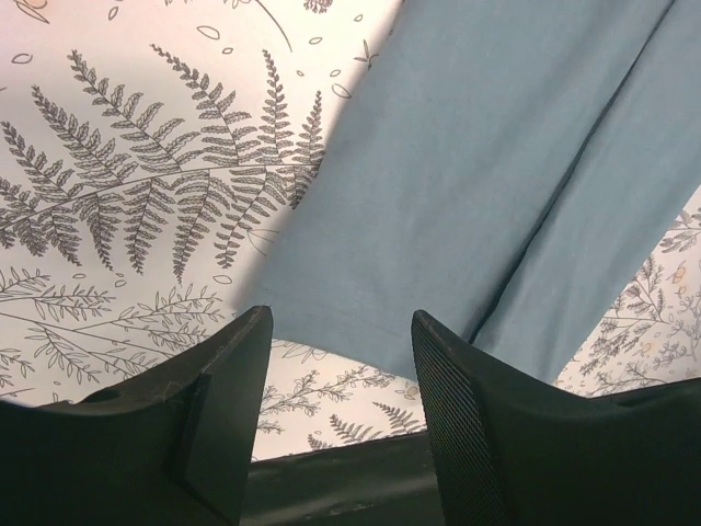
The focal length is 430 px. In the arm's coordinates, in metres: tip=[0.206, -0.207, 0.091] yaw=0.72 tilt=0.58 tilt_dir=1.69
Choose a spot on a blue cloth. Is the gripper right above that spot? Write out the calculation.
Blue cloth: pixel (509, 163)
Spot straight below the gripper: (286, 245)
Error right in the image ≈ 0.126 m
Error up in the image ≈ 0.034 m
Image right, in the arm's axes = (cos(yaw), sin(yaw)) = (cos(0.72), sin(0.72)) = (0.752, 0.659)
Image up, in the arm's axes = (-sin(yaw), cos(yaw)) = (-0.659, 0.752)
Move = error right × image right + error up × image up = 0.126 × (0.752, 0.659) + 0.034 × (-0.659, 0.752) = (0.072, 0.109) m
New position = tip + move = (0.206, -0.207) + (0.072, 0.109) = (0.278, -0.098) m
Distance to move = √(0.072² + 0.109²) = 0.131 m
Lined up (within 0.02 m)? 0.131 ≥ 0.02, so no
